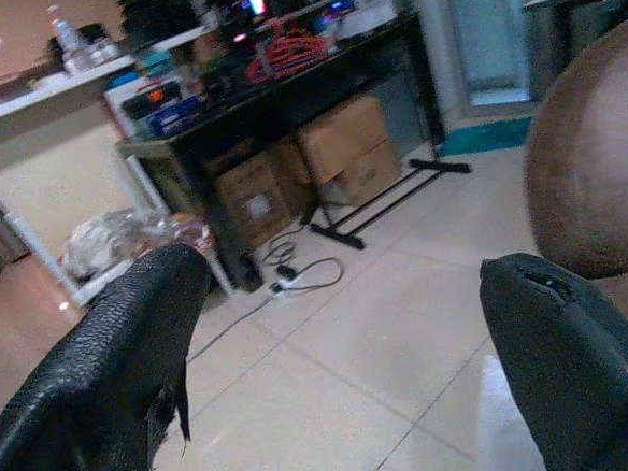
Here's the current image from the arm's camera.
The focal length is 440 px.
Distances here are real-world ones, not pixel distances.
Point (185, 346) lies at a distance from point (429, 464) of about 40 inches.
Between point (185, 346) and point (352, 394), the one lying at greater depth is point (352, 394).
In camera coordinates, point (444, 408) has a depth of 41 inches.
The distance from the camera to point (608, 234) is 26 inches.
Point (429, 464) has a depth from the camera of 37 inches.
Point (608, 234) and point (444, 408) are 22 inches apart.
